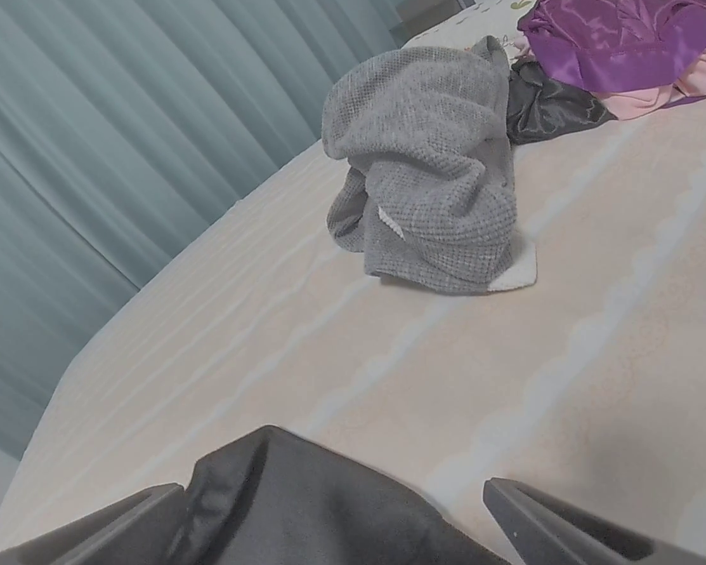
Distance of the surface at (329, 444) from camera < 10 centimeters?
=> no
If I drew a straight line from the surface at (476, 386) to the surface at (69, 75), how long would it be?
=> 156.2 centimeters
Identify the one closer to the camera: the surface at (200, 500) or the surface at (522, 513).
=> the surface at (522, 513)
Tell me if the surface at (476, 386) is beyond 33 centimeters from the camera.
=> no
